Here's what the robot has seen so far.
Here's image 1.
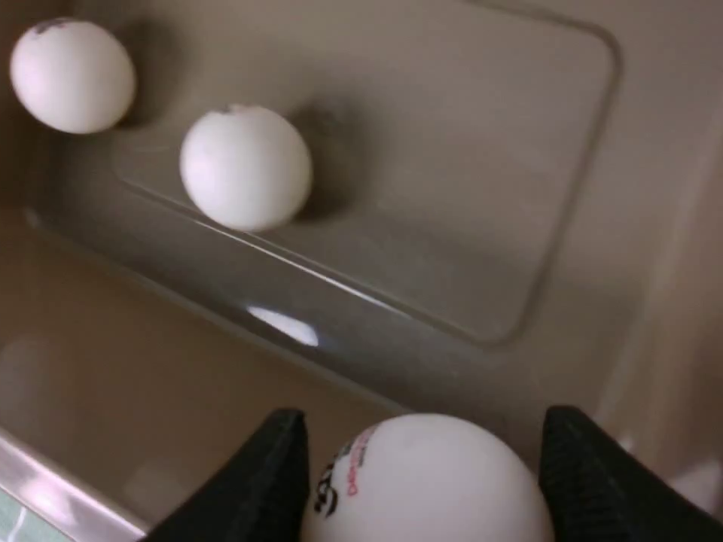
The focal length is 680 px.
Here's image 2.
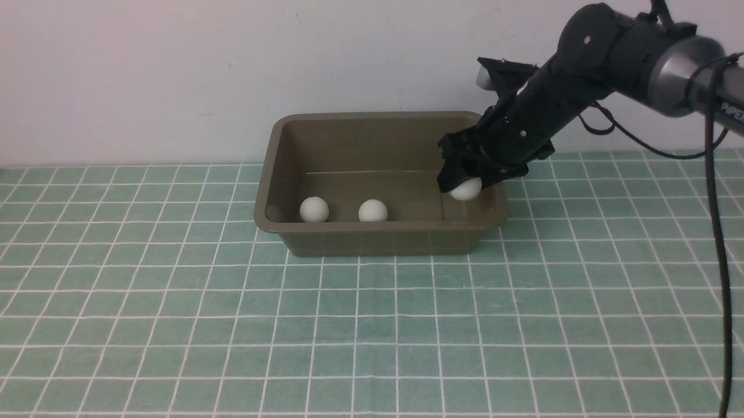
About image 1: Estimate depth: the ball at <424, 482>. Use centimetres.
10 cm.
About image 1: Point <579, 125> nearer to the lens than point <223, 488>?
No.
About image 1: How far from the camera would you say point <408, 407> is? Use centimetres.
23 cm.
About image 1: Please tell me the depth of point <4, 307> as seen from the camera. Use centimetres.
23 cm.
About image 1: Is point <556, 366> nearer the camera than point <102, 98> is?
Yes.
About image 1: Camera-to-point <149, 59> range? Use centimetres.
28 cm.
